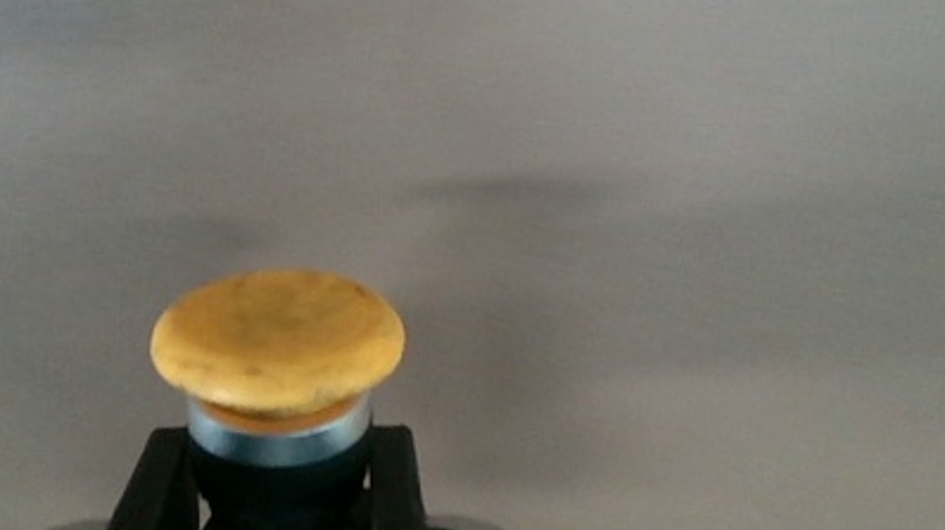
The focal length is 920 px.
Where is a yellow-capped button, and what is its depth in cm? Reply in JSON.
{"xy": [281, 338], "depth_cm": 13.3}
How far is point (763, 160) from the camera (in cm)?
19.0
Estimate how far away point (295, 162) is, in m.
0.20
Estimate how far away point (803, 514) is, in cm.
21.1
